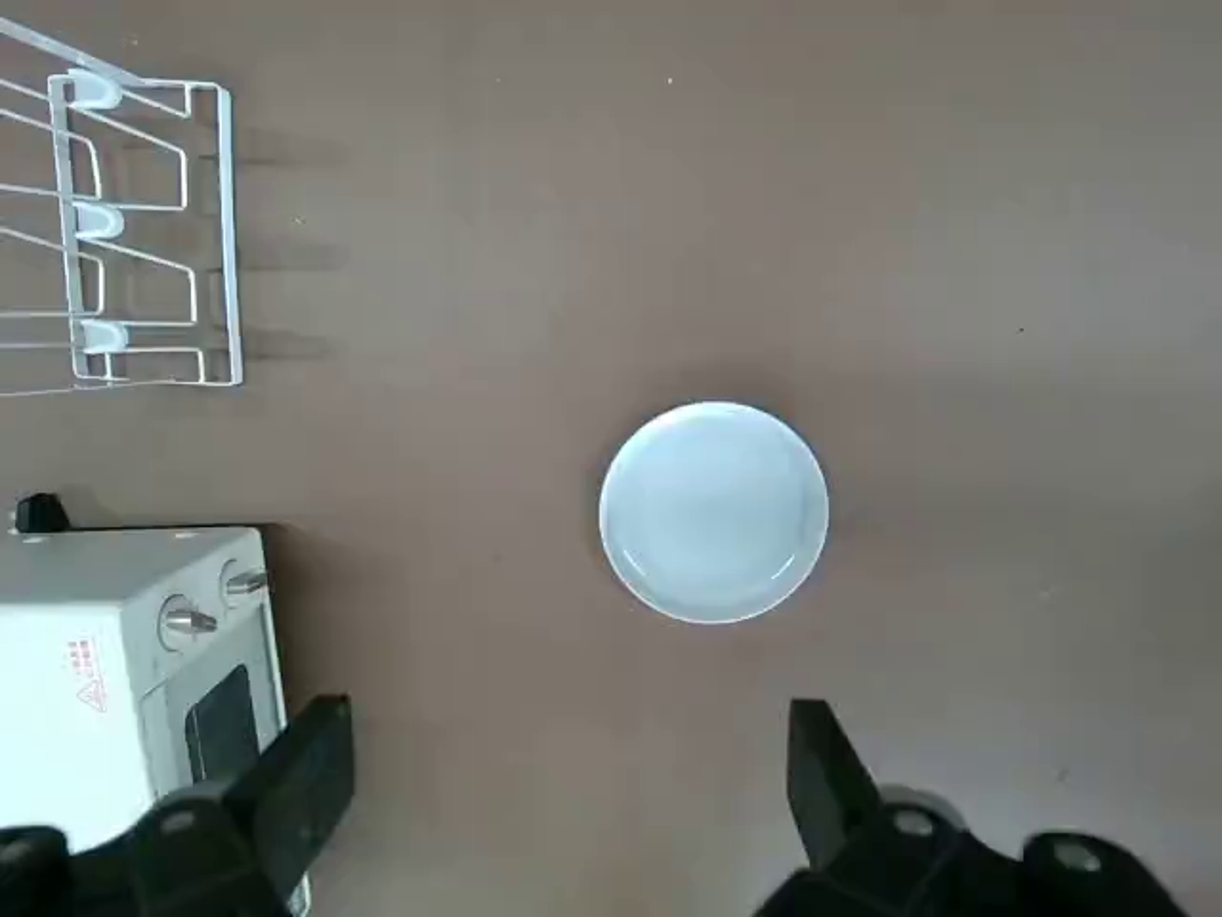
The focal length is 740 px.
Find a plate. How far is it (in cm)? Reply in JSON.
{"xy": [715, 491], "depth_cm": 61.1}
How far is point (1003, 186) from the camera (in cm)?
56.5
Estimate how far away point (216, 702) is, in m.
0.531
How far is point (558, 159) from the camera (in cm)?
57.1
